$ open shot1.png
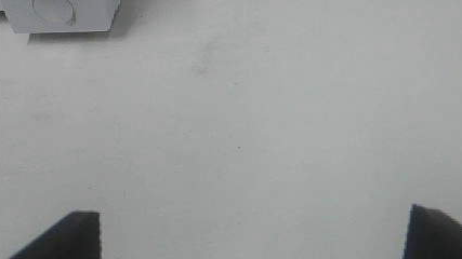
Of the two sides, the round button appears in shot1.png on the left.
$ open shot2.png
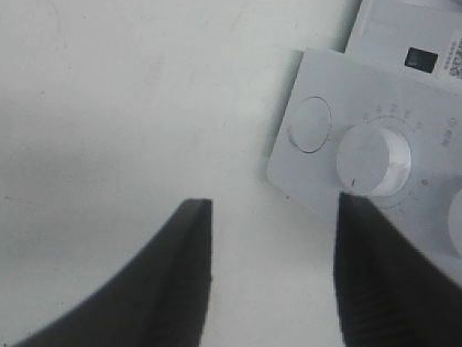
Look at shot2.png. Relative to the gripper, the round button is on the right.
